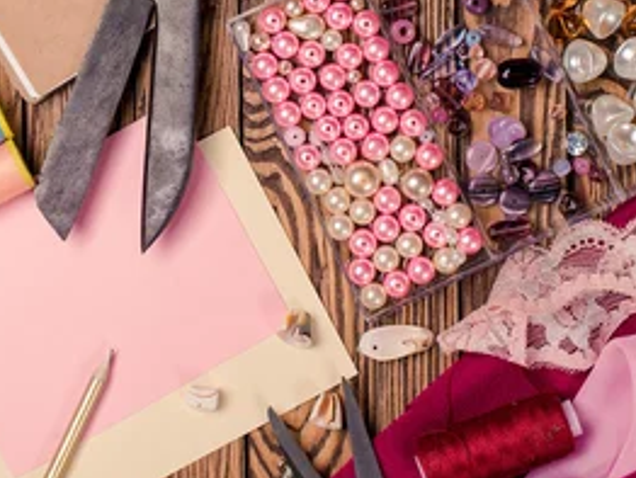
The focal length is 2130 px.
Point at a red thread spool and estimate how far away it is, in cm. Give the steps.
Pixel: (496, 447)
Edges: (421, 474), (576, 418)
Size in the image = sqrt((576 - 421)^2 + (474 - 418)^2) = 165 px
True size: about 6.8 cm
Depth = focal length * true size / size in the image = 2130 * 6.8 / 165 = 87.8 cm
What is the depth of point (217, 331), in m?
0.918
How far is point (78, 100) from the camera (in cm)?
88.1
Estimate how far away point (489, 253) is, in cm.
90.7
